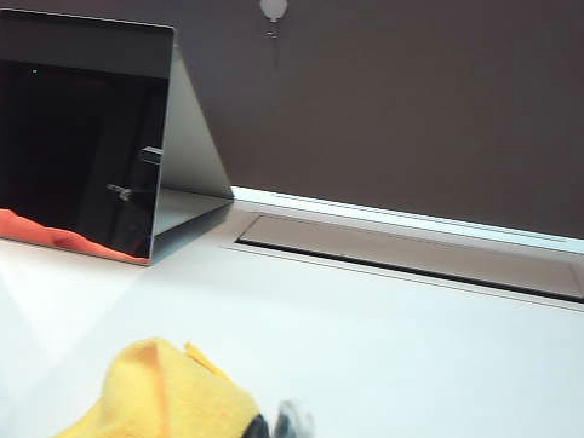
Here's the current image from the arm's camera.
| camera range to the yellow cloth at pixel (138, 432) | 27.8 cm |
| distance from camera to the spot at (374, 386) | 39.6 cm |
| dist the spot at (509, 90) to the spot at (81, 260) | 48.3 cm |
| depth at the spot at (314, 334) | 45.2 cm |
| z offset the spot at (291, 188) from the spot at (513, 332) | 24.0 cm |
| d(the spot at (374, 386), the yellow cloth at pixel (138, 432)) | 18.0 cm |
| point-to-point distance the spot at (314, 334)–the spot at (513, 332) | 17.6 cm |
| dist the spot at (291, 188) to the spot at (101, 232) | 24.8 cm |
